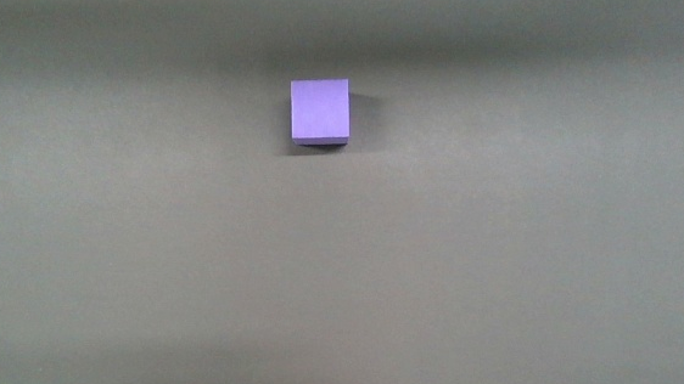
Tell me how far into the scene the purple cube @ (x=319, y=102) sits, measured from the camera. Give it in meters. 0.502 m.
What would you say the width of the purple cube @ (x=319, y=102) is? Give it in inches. 2.4 in wide.
